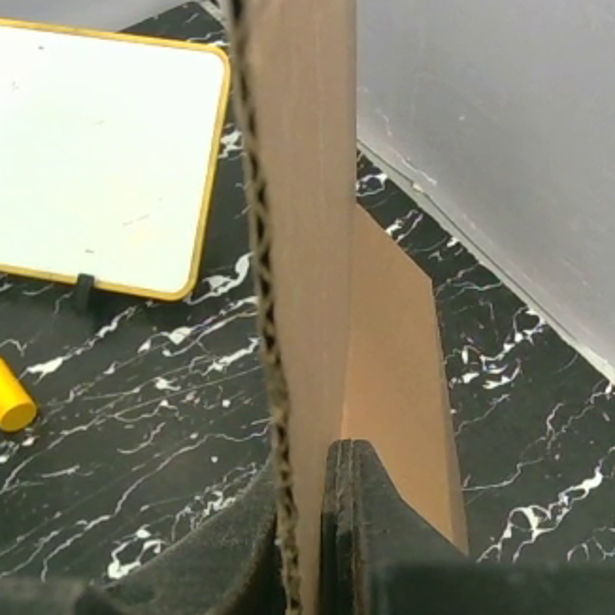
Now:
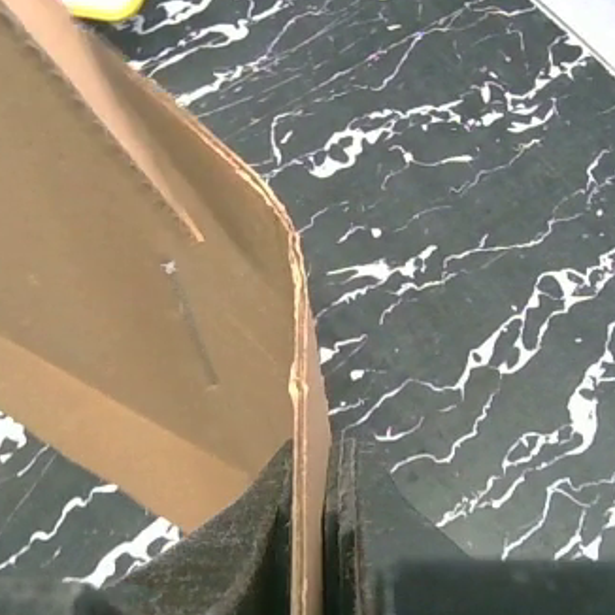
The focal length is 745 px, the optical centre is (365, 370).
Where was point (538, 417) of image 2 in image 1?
out of view
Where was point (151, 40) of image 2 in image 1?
[198, 309]
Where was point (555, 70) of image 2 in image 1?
[519, 336]
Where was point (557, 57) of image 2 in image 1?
[520, 325]
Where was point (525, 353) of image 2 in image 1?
hidden
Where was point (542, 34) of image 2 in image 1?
[507, 306]
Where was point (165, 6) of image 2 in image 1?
[209, 281]
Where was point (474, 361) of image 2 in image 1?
hidden
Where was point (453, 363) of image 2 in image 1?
hidden
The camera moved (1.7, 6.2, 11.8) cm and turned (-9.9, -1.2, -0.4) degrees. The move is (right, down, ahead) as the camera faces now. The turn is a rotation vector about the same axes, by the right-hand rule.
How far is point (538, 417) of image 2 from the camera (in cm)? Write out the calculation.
In image 1: out of view, so can't triangulate
Depth ~ 39.2 cm
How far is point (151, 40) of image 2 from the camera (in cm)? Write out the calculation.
In image 1: (198, 309)
Lens distortion: small
With the camera's turn undone = (198, 309) rotated by (9.9, 1.2, 0.4) degrees = (211, 176)
Parallax in y = 176 - 40 = 136 px
Pixels from centre = 176 - 370 = -194 px
Depth = (focal length * move down - pixels from centre * move ahead) / parallax = (745 * 6.2 - (-194) * 11.8) / 136 = (4619 - (-2289.2)) / 136 = 6908.2 / 136 = 50.8 cm
